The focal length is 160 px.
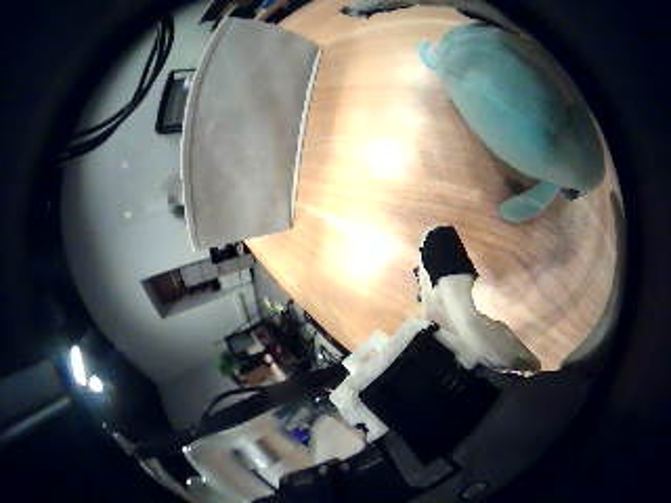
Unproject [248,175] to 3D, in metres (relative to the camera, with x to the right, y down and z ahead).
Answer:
(-0.111, -0.093, 0.175)

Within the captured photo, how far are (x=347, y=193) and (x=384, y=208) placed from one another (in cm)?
5.0

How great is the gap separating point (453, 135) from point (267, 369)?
122.41 inches

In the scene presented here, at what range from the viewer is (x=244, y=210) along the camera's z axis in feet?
0.635

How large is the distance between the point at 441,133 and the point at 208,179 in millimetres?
236

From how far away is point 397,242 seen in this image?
0.495 feet

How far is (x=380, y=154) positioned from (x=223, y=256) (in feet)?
9.177

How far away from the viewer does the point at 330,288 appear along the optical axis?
0.243 m

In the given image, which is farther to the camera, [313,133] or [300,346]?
[300,346]

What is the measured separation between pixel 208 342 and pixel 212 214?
13.937ft

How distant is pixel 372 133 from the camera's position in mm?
136

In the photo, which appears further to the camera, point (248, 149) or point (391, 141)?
point (248, 149)

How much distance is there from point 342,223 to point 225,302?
361.4 cm

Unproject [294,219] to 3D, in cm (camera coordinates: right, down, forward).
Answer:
(-7.0, -4.9, 26.2)

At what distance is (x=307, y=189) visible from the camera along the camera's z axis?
0.222 m

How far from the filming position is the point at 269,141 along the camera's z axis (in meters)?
0.171

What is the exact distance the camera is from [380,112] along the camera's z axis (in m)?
0.122

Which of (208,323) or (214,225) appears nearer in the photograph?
(214,225)

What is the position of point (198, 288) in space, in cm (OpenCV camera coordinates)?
(-264.7, 78.2, 238.2)

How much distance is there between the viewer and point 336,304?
0.796 ft

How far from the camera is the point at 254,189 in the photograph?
0.626 ft

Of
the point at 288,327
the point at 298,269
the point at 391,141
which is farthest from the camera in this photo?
the point at 288,327

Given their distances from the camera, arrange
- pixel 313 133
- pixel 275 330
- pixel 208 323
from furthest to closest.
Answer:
pixel 208 323 > pixel 275 330 > pixel 313 133
